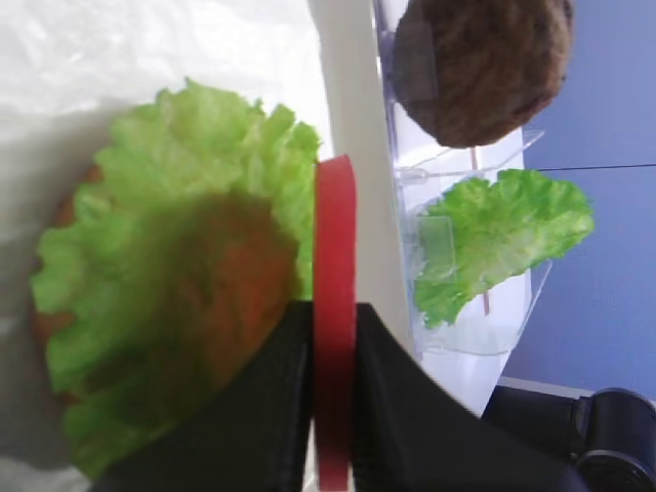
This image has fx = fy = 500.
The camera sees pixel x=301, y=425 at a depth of 8.5cm.
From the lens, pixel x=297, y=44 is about 20.4cm away.
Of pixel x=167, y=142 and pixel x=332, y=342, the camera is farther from pixel x=167, y=142.
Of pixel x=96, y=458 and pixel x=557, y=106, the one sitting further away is pixel x=557, y=106.
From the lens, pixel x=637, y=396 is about 46.8cm away.
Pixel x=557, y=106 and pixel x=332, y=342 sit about 83.4cm from each other.
